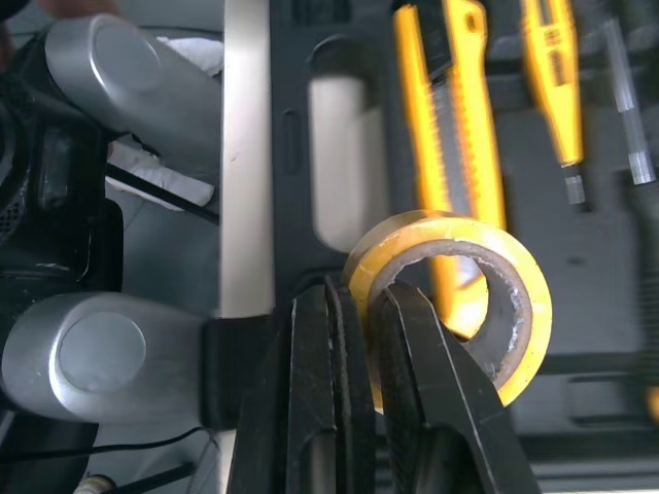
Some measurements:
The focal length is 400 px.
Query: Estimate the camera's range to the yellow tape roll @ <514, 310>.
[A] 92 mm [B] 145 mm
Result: [A] 92 mm
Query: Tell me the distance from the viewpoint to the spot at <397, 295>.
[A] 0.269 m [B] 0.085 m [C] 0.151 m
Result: [B] 0.085 m
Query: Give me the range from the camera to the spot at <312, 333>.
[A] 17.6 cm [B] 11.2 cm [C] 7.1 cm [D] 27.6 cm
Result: [C] 7.1 cm
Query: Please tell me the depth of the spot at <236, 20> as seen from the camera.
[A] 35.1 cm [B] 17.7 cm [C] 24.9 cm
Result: [B] 17.7 cm
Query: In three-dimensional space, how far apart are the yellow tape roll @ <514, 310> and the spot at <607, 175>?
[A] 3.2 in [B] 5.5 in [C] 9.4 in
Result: [A] 3.2 in
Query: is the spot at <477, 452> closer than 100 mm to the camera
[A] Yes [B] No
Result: [A] Yes
